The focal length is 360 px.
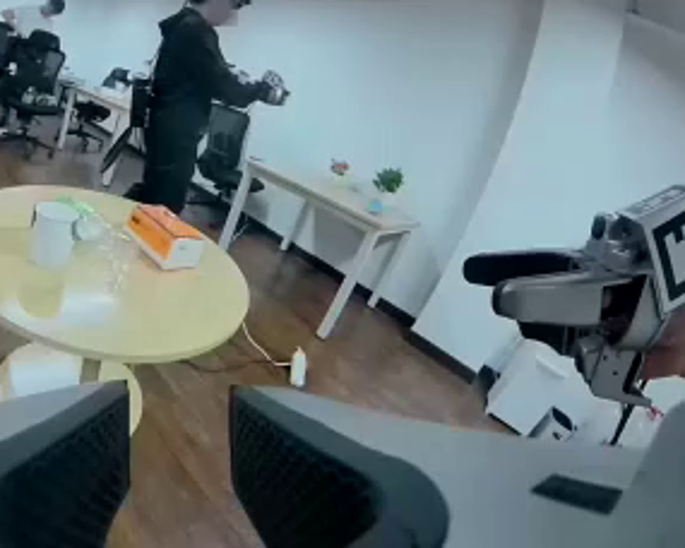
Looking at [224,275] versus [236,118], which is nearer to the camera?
[224,275]

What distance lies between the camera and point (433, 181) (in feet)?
9.125

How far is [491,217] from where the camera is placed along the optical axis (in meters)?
2.494

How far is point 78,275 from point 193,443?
88.8 cm

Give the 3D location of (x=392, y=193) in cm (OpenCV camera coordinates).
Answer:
(37.2, -55.7, 269.4)

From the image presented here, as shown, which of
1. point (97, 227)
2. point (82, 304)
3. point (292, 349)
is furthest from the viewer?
point (292, 349)

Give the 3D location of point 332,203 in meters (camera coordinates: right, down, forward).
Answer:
(-0.042, -0.383, 2.037)

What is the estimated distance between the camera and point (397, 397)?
2.072 metres

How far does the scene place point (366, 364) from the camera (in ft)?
7.289

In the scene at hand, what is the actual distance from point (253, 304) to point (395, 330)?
112.8 centimetres

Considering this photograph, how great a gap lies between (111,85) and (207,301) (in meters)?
4.337

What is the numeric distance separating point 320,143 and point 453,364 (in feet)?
6.482

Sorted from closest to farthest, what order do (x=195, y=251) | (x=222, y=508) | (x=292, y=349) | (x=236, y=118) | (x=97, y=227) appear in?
(x=97, y=227)
(x=195, y=251)
(x=222, y=508)
(x=292, y=349)
(x=236, y=118)

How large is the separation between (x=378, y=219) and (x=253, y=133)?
188.7 cm

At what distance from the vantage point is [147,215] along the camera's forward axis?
2.065 feet

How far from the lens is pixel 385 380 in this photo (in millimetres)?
2168

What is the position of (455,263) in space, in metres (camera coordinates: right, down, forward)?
(0.746, -0.059, 2.588)

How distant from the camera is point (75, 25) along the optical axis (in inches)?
139.10

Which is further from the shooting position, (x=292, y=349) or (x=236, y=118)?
(x=236, y=118)

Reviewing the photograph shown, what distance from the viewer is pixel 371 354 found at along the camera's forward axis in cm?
234.4

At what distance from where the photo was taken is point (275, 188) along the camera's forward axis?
3.270 m

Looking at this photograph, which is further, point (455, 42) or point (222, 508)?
point (455, 42)

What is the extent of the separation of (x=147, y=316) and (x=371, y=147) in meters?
2.695
